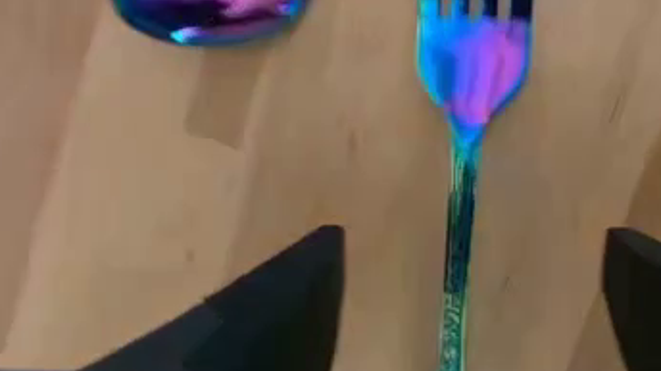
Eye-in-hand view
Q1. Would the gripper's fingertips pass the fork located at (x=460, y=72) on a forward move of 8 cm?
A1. yes

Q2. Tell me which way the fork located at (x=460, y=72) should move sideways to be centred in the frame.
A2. left

